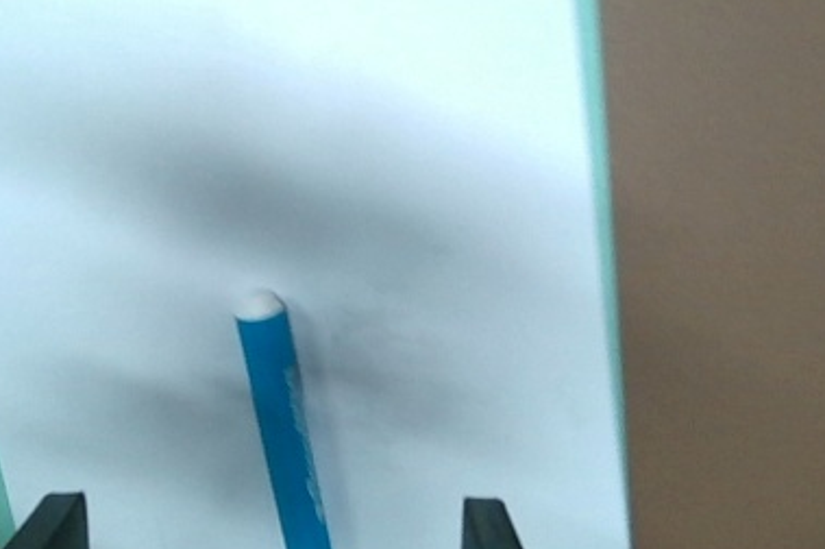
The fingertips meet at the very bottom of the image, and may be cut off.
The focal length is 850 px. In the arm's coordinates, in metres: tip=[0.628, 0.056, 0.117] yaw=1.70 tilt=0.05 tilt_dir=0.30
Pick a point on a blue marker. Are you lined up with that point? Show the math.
Blue marker: pixel (266, 332)
Going straight down, the gripper lands at: (296, 356)
Error right in the image ≈ -0.009 m
Error up in the image ≈ 0.009 m
Image right, in the arm's axes = (cos(yaw), sin(yaw)) = (cos(1.70), sin(1.70)) = (-0.129, 0.992)
Image up, in the arm's axes = (-sin(yaw), cos(yaw)) = (-0.992, -0.129)
Move = error right * image right + error up * image up = -0.009 * (-0.129, 0.992) + 0.009 * (-0.992, -0.129) = (-0.008, -0.010) m
Goal = tip + move = (0.628, 0.056) + (-0.008, -0.010) = (0.620, 0.046) m
Length of the move = sqrt((-0.008)^2 + (-0.010)^2) = 0.013 m
Lined up (within 0.02 m)? 0.013 < 0.02, so yes
